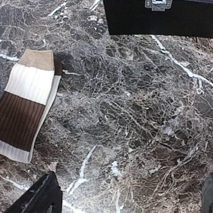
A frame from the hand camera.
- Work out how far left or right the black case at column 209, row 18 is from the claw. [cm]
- My estimate is 10.0cm to the right.
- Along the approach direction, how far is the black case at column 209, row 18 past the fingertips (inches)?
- It's 8.1in.
